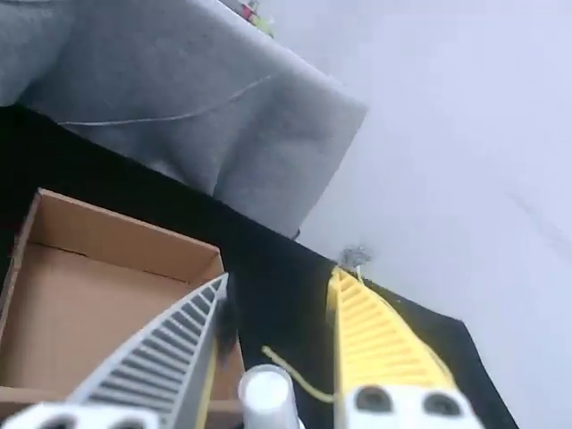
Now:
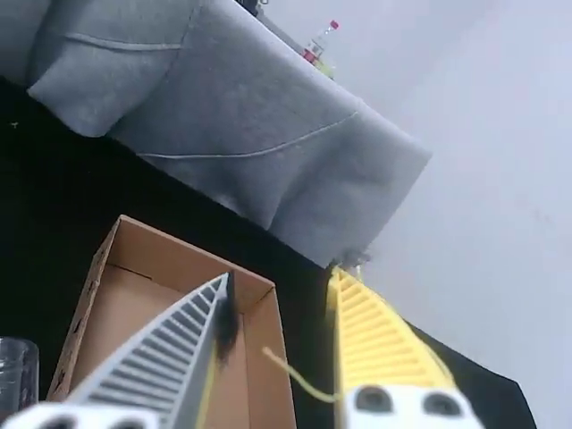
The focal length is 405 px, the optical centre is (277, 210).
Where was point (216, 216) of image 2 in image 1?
[153, 185]
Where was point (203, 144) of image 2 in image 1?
[128, 108]
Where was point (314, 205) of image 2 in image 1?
[255, 166]
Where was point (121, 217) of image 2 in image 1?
[40, 191]
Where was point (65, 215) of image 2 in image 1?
out of view
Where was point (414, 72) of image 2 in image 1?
[353, 27]
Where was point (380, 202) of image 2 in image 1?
[321, 158]
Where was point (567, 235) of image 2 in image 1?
[502, 178]
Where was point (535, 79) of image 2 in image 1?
[468, 27]
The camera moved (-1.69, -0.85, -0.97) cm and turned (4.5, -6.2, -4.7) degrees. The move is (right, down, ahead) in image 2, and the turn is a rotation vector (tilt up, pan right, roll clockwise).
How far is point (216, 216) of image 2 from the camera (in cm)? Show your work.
In image 1: (153, 185)
Lens distortion: small
With the camera's turn undone = (153, 185) rotated by (-4.5, 6.2, 4.7) degrees = (201, 209)
Shift in x = 201 - 216 = -15 px
Pixels from centre = 201 - 277 = -76 px
Depth = (focal length × move right - pixels from centre × move ahead) / shift = (405 × (-1.69) - (-76) × (-0.97)) / (-15) = (-684.45 - 73.72) / (-15) = -758.17 / (-15) = 50.5 cm
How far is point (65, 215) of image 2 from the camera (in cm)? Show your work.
In image 1: out of view, so can't triangulate
Depth by eye ≈ 35.8 cm
